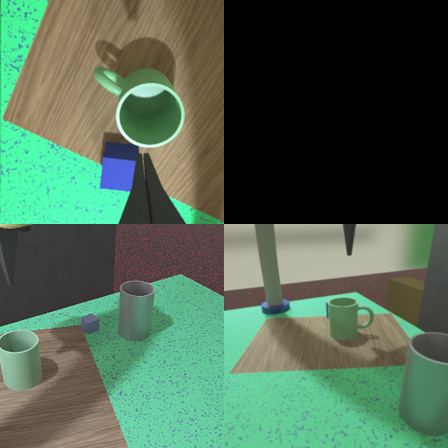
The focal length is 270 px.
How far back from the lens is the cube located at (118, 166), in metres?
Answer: 0.328 m
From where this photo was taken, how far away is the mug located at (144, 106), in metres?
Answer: 0.343 m
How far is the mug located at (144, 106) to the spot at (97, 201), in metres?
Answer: 0.163 m
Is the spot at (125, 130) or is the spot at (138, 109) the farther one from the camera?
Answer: the spot at (138, 109)
